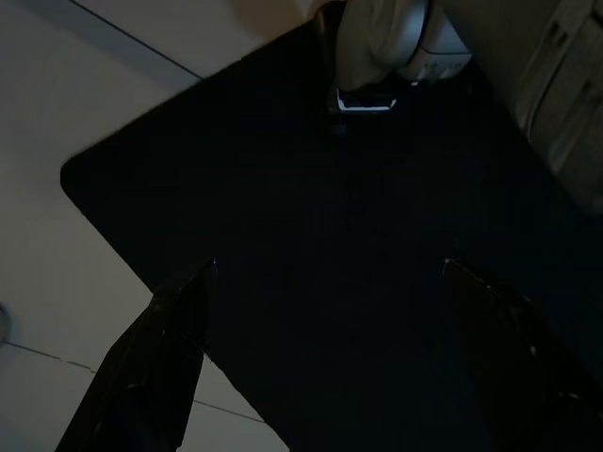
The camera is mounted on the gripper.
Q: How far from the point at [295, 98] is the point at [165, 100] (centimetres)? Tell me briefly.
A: The point at [165, 100] and the point at [295, 98] are 15.9 centimetres apart.
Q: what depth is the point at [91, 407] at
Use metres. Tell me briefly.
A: In camera coordinates, the point at [91, 407] has a depth of 0.061 metres.
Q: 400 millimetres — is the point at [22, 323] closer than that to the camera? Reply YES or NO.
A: NO.
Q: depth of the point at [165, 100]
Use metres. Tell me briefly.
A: The point at [165, 100] sits 0.459 metres from the camera.
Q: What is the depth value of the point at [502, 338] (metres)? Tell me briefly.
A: In this image, the depth of the point at [502, 338] is roughly 0.078 metres.
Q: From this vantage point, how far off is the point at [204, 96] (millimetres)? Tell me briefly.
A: The point at [204, 96] appears at a camera distance of 454 millimetres.
